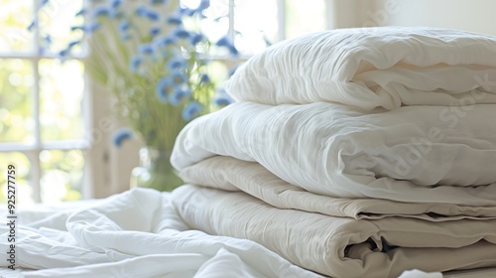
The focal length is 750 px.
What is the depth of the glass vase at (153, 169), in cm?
180.4
